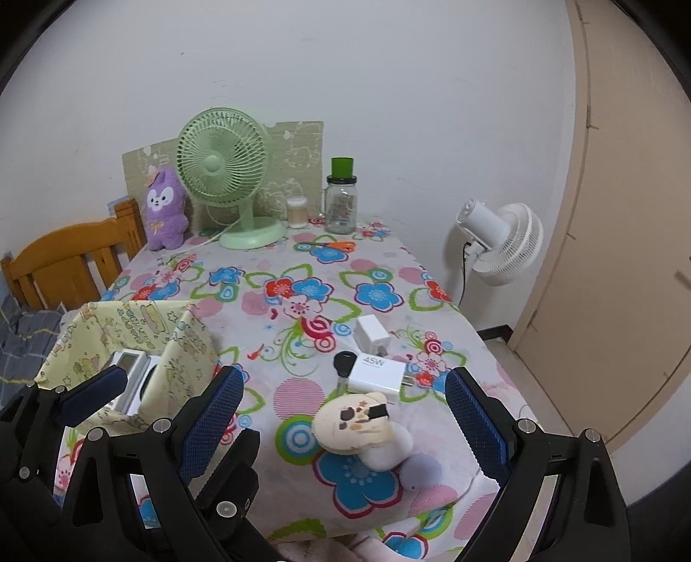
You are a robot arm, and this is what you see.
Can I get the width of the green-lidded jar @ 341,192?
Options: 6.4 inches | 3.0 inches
3.0 inches
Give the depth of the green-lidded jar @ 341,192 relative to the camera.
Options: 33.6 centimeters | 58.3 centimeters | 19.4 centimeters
58.3 centimeters
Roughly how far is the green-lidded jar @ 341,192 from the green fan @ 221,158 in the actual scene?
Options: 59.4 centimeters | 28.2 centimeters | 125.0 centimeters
28.2 centimeters
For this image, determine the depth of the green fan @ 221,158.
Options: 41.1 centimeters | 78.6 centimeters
41.1 centimeters
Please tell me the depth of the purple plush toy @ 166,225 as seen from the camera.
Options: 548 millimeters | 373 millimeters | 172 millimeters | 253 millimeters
548 millimeters
